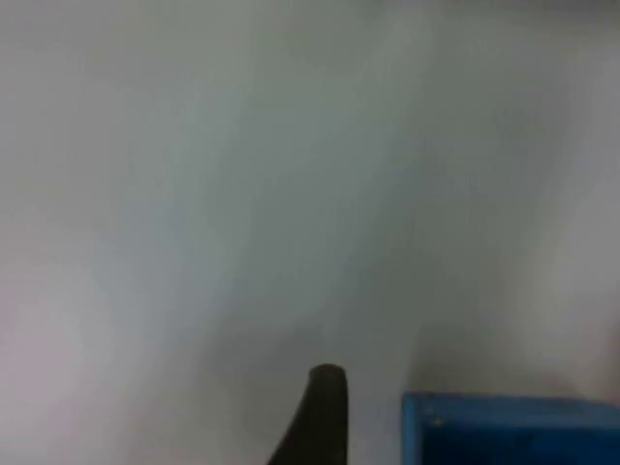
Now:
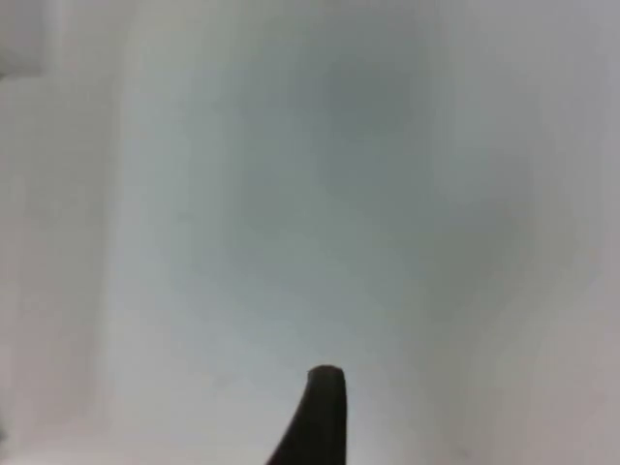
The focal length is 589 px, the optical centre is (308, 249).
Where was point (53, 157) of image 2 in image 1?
out of view
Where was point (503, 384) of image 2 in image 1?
out of view
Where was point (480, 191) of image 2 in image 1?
out of view
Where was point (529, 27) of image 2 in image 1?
out of view
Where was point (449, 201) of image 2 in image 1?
out of view
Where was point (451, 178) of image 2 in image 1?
out of view
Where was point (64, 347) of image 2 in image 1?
out of view
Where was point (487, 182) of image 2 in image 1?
out of view
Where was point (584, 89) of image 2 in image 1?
out of view
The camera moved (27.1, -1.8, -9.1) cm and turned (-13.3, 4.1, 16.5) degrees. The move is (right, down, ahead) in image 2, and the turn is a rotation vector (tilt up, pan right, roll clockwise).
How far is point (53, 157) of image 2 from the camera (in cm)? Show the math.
Same point in image 1: out of view, so can't triangulate
Depth by eye ~ 26.8 cm
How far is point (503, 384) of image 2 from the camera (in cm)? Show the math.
Same point in image 1: out of view, so can't triangulate
Depth by eye ~ 26.4 cm
